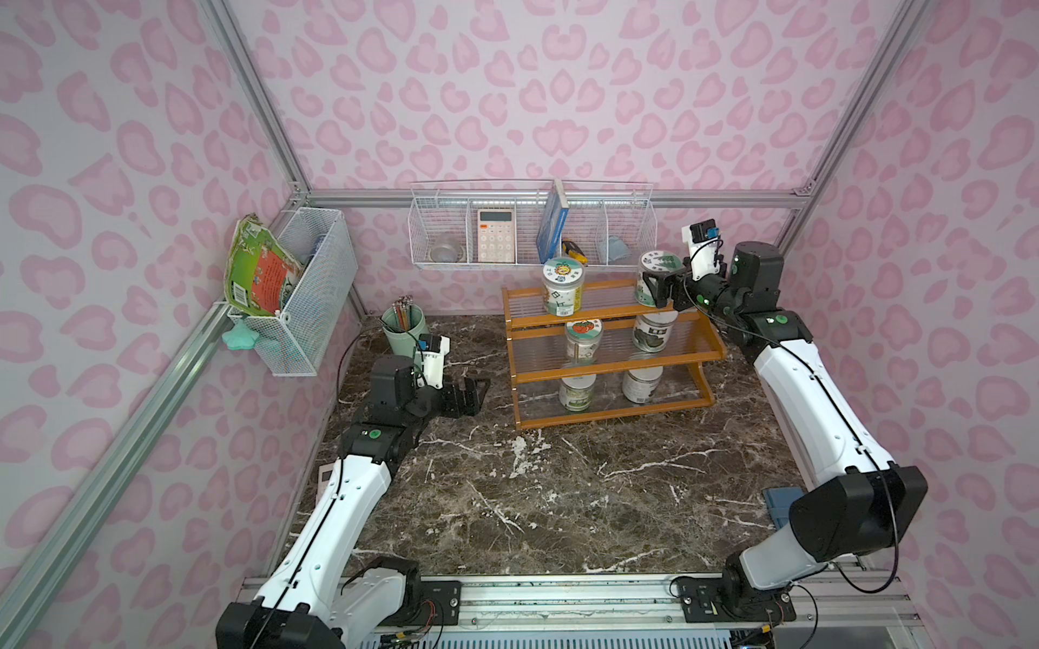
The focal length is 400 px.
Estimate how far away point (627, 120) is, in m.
0.867
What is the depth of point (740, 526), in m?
0.838
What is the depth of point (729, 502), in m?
0.868
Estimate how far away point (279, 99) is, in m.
0.823
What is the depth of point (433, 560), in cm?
80.2
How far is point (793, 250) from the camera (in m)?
1.066
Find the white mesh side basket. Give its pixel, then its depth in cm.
(293, 340), 73.8 cm
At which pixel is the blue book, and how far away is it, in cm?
(555, 216), 87.3 cm
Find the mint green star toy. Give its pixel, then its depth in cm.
(240, 336), 63.7 cm
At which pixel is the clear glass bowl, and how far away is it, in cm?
(445, 252), 97.2 cm
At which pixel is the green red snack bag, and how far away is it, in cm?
(261, 276), 75.1 cm
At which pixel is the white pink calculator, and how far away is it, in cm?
(497, 242), 96.1 cm
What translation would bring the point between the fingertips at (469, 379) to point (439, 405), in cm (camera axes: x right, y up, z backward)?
-3.4, -3.4, 10.9
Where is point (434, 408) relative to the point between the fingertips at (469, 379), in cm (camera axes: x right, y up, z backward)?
-4.0, -3.6, 12.0
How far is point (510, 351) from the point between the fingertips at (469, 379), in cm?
14.8
